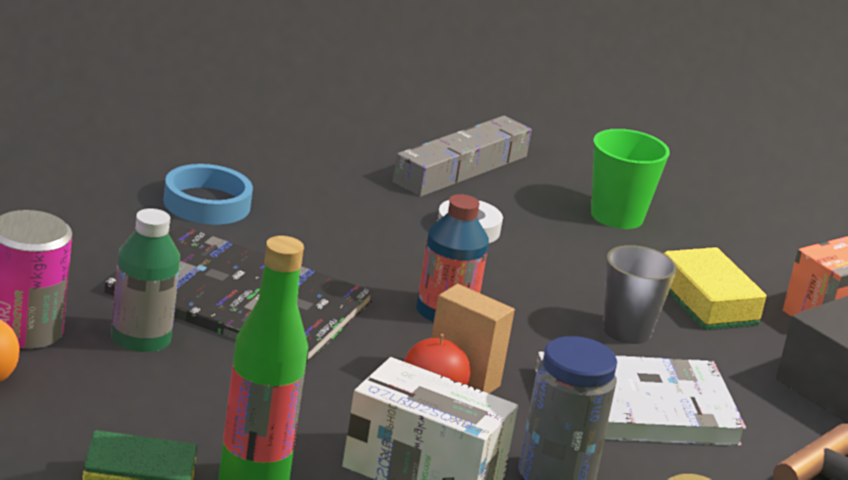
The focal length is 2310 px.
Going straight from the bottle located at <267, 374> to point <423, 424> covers 0.15 m.
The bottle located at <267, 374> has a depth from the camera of 1.89 m.
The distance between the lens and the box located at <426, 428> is 1.96 m.
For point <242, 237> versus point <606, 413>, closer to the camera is point <606, 413>.
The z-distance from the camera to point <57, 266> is 2.08 m.
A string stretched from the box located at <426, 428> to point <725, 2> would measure 1.39 m.
